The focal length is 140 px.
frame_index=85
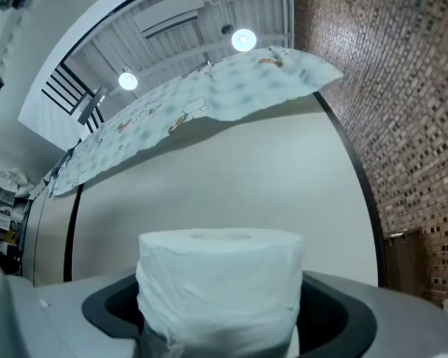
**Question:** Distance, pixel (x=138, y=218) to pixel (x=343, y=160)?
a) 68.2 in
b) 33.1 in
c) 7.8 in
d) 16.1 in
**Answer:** d

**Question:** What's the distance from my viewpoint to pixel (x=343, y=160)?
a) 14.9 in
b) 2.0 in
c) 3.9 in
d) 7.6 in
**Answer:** d

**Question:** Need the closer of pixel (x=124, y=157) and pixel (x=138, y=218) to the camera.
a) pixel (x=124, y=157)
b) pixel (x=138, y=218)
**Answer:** b

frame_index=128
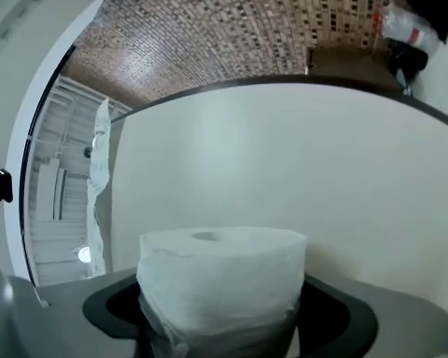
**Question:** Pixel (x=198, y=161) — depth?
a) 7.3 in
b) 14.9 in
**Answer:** a

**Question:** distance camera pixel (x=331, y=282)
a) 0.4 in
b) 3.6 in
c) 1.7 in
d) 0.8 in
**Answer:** b

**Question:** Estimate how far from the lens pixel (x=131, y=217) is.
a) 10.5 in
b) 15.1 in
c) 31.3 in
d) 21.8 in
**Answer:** a

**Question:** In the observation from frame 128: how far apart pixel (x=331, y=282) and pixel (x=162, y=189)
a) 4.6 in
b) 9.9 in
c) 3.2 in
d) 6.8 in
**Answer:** b

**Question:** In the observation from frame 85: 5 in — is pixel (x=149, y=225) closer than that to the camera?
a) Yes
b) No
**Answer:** b

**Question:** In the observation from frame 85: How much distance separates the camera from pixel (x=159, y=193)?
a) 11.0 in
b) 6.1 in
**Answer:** a

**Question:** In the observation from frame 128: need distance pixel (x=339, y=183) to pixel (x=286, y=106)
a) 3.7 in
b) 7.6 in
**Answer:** a

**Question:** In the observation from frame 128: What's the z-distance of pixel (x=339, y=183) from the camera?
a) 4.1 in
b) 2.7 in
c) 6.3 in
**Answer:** a

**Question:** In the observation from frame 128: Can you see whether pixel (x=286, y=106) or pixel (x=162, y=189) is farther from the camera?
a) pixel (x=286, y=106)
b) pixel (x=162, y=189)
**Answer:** b

